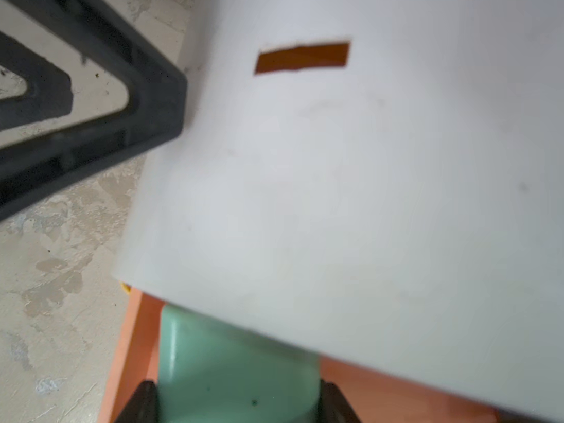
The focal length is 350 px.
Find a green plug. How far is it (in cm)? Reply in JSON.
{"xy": [234, 415], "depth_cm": 8.4}
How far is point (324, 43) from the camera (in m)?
0.077
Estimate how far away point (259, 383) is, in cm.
8.5
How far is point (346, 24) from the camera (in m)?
0.076
